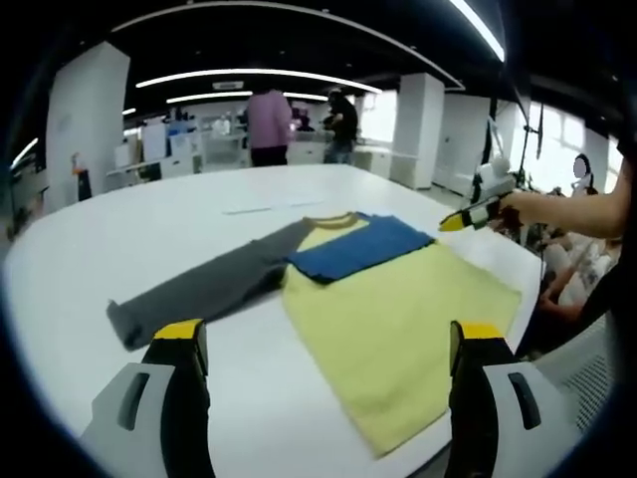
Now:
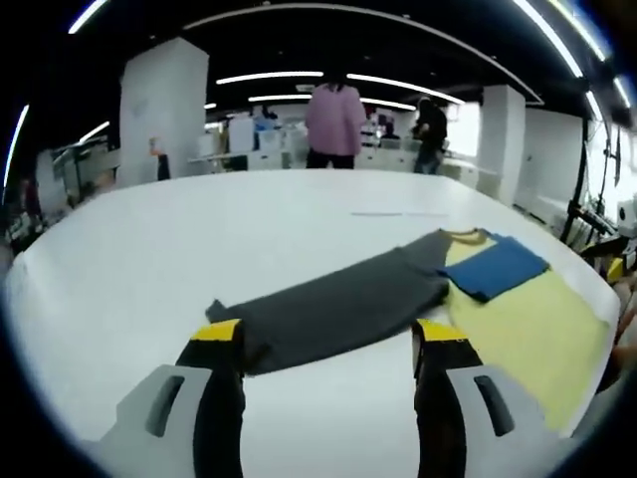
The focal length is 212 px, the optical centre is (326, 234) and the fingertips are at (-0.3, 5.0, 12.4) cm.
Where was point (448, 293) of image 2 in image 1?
[283, 277]
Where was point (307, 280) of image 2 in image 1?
[173, 277]
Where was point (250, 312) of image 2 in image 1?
[134, 306]
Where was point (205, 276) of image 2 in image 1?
[108, 284]
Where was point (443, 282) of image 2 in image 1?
[278, 267]
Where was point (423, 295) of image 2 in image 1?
[253, 281]
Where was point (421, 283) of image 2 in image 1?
[258, 270]
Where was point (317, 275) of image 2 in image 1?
[181, 272]
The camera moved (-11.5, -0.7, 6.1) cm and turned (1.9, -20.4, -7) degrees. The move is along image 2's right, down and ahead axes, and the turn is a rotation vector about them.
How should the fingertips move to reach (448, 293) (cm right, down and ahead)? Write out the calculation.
In image 1: (283, 277)
Lens distortion: too large to triangulate
Depth ≈ 22.9 cm
Right of the camera ≈ 15.4 cm
Down from the camera ≈ 7.5 cm
From the fingertips = (right, down, depth) - fingertips = (15.4, 7.5, 22.9) - (-0.3, 5.0, 12.4) = (15.7, 2.5, 10.5) cm
If I closed now, would that point be between the fingertips? no
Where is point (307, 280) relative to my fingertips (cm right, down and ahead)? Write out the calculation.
In image 1: (173, 277)
Lens distortion: too large to triangulate
Depth ≈ 26.7 cm
Right of the camera ≈ -2.5 cm
Down from the camera ≈ 5.9 cm
From the fingertips = (right, down, depth) - fingertips = (-2.5, 5.9, 26.7) - (-0.3, 5.0, 12.4) = (-2.2, 0.9, 14.3) cm
If I closed now, would that point be between the fingertips? no
